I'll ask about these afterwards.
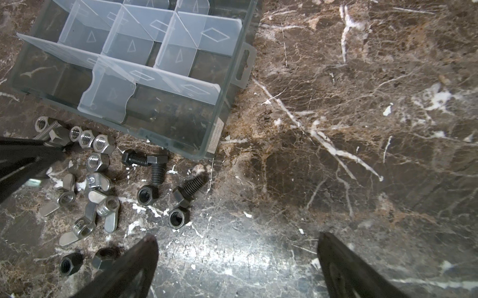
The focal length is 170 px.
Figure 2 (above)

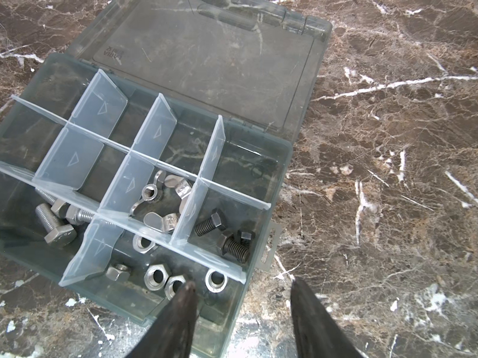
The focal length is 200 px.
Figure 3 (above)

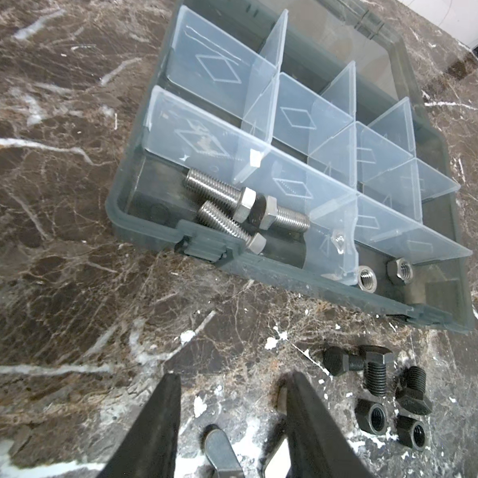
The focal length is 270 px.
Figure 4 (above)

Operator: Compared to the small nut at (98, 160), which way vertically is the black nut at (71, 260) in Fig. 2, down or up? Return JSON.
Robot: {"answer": "down"}
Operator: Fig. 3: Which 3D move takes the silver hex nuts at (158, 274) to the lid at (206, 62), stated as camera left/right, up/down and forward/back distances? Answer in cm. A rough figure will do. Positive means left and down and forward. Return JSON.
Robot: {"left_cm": -4, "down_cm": -25, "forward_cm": 7}
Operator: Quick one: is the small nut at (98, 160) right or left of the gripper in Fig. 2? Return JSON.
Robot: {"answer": "left"}
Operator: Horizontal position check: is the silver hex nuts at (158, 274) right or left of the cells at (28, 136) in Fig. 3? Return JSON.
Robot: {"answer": "right"}
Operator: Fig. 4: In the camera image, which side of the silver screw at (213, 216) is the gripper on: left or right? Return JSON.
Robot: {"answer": "right"}
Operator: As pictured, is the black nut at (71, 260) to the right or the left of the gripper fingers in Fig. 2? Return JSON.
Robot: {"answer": "left"}
